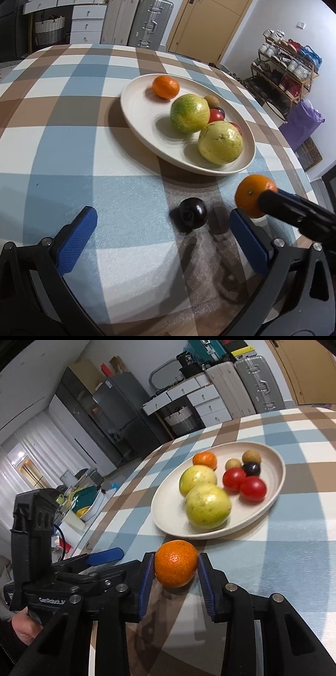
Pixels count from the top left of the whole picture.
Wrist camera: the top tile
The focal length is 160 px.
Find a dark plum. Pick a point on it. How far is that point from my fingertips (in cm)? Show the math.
Where the fingertips would meet: at (162, 203), depth ≈ 13.1 cm
Dark plum: at (192, 212), depth ≈ 14.4 cm
Ahead = object depth - fingertip depth = 14.4 - 13.1 = 1.3 cm
Right of the fingertips ≈ 2.8 cm
Down from the fingertips ≈ 1.3 cm
Total distance = √(ahead² + right² + down²) = √(1.3² + 2.8² + 1.3²) = 3.3 cm
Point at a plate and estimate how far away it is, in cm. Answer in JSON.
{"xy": [139, 110], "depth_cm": 23.1}
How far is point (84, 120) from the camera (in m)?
0.195
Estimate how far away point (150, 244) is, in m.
0.135
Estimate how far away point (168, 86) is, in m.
0.243
